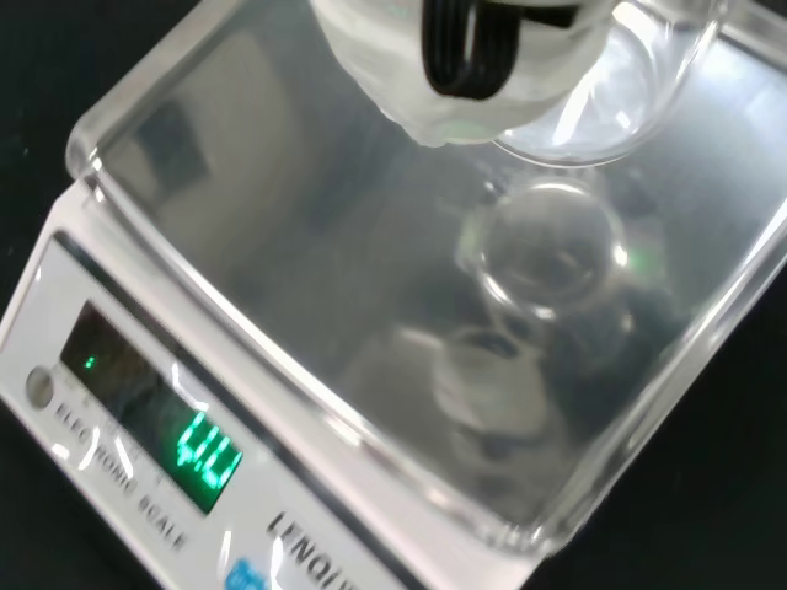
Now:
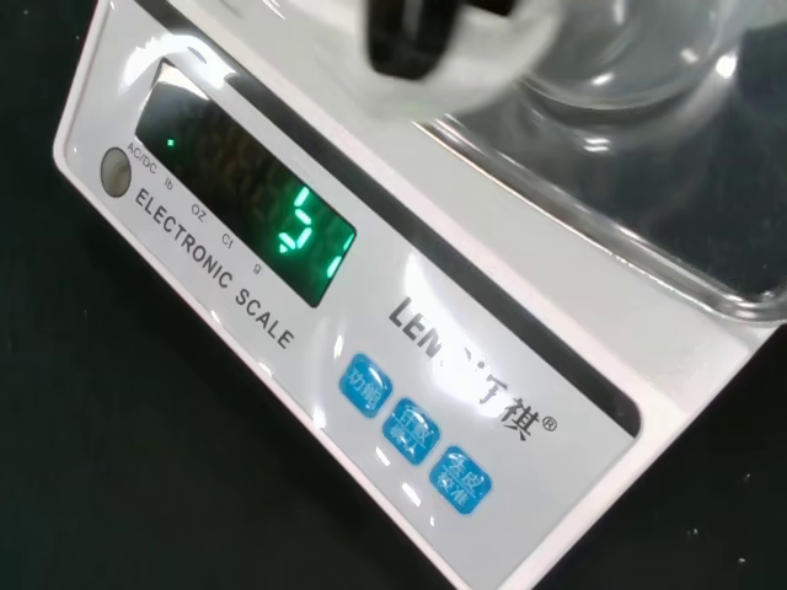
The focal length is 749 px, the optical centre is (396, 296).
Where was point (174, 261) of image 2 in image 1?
[84, 468]
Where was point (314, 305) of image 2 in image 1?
[206, 512]
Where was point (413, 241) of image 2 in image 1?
[288, 464]
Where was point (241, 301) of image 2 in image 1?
[143, 507]
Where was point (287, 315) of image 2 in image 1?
[182, 520]
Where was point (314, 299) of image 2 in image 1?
[206, 507]
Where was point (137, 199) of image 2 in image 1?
[56, 412]
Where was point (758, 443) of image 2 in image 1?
out of view
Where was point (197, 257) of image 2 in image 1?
[106, 466]
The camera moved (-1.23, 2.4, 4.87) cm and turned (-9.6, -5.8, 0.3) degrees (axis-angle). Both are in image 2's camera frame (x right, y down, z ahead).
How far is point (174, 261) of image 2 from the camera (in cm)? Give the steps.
In image 1: (84, 468)
Lens distortion: small
With the camera's turn undone = (84, 468) rotated by (9.6, 5.8, -0.3) degrees = (176, 337)
Shift in y = 337 - 261 = 76 px
Pixels from centre = 337 - 296 = 41 px
Depth = (focal length × move down - pixels from centre × move ahead) / shift = (749 × 2.4 - 41 × 4.87) / 76 = (1797.6 - 199.67) / 76 = 1597.93 / 76 = 21.0 cm
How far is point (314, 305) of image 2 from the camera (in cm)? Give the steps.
In image 1: (206, 512)
Lens distortion: small
With the camera's turn undone = (206, 512) rotated by (9.6, 5.8, -0.3) degrees = (291, 379)
Shift in y = 379 - 305 = 74 px
Pixels from centre = 379 - 296 = 83 px
Depth = (focal length × move down - pixels from centre × move ahead) / shift = (749 × 2.4 - 83 × 4.87) / 74 = (1797.6 - 404.21) / 74 = 1393.39 / 74 = 18.8 cm
